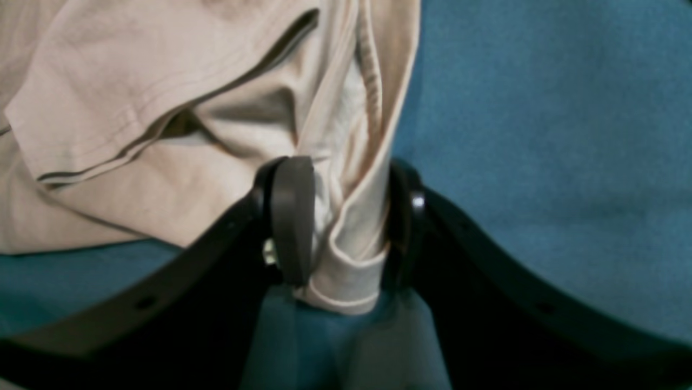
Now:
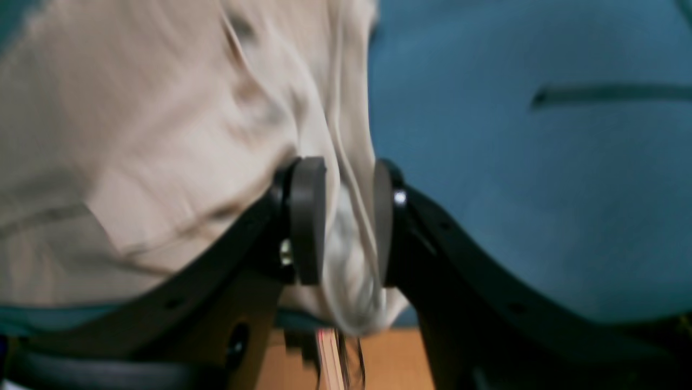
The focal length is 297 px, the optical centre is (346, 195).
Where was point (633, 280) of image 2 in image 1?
out of view
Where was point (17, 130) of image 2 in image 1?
out of view
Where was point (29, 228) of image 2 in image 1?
out of view
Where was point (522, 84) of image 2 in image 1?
out of view
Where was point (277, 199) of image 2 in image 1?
on the gripper
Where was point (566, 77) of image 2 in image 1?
out of view
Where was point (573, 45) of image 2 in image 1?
out of view
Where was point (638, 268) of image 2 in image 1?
out of view
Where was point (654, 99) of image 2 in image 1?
out of view
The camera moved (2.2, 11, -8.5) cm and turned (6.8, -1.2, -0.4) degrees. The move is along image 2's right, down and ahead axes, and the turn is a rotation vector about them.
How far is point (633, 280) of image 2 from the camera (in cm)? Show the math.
In image 1: out of view, so can't triangulate
Estimated depth ≈ 14.4 cm
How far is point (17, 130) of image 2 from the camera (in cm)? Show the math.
In image 1: out of view, so can't triangulate
Estimated depth ≈ 27.4 cm
